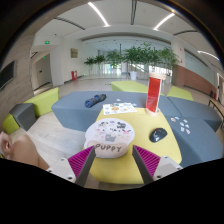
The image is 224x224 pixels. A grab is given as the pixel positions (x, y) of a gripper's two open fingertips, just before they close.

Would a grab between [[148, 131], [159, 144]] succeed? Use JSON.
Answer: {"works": true}

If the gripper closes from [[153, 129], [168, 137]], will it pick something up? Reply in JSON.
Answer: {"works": true}

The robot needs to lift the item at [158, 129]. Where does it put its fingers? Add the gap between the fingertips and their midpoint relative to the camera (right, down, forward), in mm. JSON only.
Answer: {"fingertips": [[150, 130], [163, 142]], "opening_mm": 89, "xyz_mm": [199, 112, 346]}

